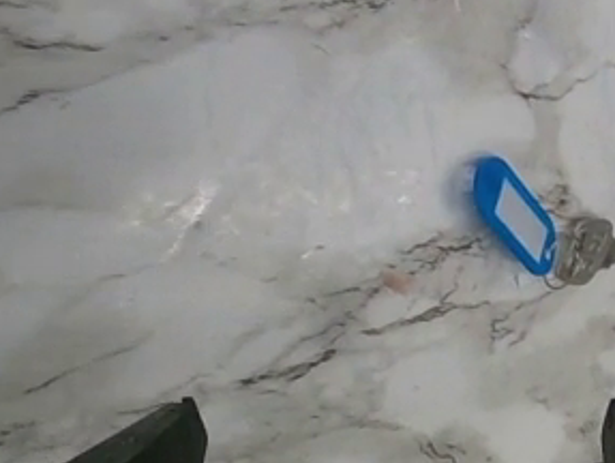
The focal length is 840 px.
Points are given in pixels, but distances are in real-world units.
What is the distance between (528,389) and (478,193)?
0.083 meters

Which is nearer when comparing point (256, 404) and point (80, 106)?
point (80, 106)

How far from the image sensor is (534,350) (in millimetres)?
290

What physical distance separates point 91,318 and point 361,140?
0.085 meters

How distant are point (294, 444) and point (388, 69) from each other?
0.113 m

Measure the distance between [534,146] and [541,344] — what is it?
73mm

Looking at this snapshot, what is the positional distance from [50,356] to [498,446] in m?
0.161

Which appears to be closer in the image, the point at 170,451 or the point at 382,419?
the point at 170,451

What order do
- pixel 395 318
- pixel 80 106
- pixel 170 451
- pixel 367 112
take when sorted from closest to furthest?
pixel 170 451 < pixel 80 106 < pixel 367 112 < pixel 395 318

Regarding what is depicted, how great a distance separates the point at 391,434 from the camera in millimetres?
269

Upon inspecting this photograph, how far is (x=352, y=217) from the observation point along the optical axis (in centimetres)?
24.1

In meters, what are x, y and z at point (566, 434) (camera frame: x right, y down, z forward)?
(0.100, 0.078, 0.311)

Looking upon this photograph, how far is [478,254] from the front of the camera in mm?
265

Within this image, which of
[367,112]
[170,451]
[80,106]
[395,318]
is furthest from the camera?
[395,318]

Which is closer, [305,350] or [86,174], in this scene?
[86,174]

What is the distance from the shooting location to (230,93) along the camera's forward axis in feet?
0.708

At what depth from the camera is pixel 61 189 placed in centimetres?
20.4

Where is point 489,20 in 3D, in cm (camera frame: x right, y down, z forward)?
(5.3, -6.1, 24.4)

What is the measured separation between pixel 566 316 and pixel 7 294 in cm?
18.4

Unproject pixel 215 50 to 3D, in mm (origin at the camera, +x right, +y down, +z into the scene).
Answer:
(-21, -43, 212)

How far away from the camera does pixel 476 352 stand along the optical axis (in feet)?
0.909

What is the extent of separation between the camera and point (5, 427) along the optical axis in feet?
0.697

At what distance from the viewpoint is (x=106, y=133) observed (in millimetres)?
205
